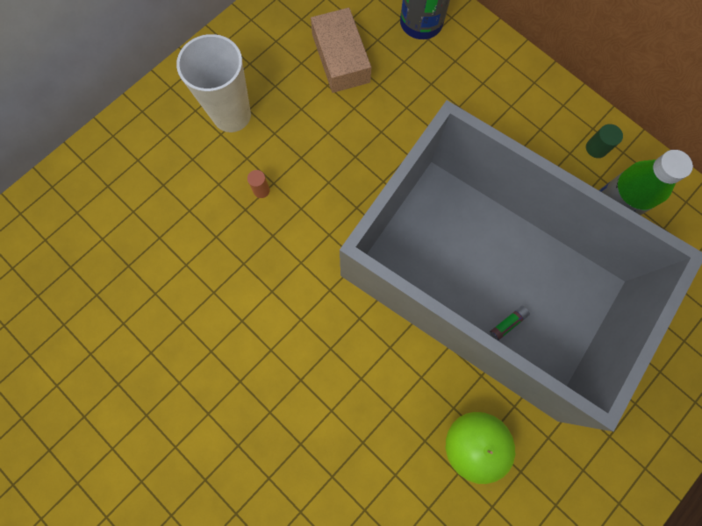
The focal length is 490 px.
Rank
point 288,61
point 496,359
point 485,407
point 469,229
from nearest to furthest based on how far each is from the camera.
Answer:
point 496,359 → point 485,407 → point 469,229 → point 288,61

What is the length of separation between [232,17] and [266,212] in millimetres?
293

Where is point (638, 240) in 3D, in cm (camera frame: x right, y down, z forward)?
(29.8, -2.3, 50.9)

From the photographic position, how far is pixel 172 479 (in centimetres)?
54.0

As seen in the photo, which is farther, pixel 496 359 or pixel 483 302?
pixel 483 302

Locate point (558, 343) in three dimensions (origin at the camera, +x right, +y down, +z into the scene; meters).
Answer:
(0.244, 0.094, 0.576)

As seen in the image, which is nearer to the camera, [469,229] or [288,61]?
[469,229]

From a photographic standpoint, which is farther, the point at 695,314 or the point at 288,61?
the point at 288,61

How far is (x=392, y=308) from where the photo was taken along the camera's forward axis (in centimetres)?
57.2

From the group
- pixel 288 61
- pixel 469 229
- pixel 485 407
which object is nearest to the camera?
pixel 485 407

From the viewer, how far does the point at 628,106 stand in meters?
0.92

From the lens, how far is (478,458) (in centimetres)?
48.7

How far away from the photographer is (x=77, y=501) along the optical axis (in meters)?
0.53

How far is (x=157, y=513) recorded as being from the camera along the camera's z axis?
1.743 ft

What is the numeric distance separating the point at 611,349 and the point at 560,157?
10.13 inches

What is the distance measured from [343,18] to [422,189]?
9.82 inches

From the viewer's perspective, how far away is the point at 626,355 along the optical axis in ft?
1.58

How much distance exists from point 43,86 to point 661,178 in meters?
0.77

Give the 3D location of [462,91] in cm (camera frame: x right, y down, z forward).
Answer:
(14.9, -23.0, 65.8)

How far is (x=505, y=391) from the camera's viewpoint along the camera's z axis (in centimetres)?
56.5

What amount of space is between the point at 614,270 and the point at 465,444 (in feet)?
0.92

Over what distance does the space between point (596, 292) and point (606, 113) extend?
0.25 metres

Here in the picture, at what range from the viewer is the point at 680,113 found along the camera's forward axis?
0.86m
